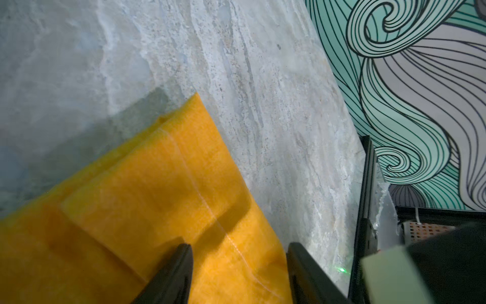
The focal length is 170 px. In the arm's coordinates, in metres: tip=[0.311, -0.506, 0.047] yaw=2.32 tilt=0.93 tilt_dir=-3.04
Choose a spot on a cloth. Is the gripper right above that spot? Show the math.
Cloth: pixel (184, 184)
Where the gripper would land: (214, 238)
Gap right in the picture ≈ -0.025 m
Gap up in the picture ≈ 0.034 m
Picture right, in the arm's axes = (cos(yaw), sin(yaw)) = (cos(2.32), sin(2.32)) = (-0.681, 0.732)
Picture up, in the arm's axes = (-sin(yaw), cos(yaw)) = (-0.732, -0.681)
Move = gap right × picture right + gap up × picture up = -0.025 × (-0.681, 0.732) + 0.034 × (-0.732, -0.681) = (-0.008, -0.041) m
Goal = tip + move = (0.311, -0.506) + (-0.008, -0.041) = (0.303, -0.547) m
Distance to move = √((-0.008)² + (-0.041)²) = 0.042 m
Lined up (within 0.02 m)? 0.042 ≥ 0.02, so no
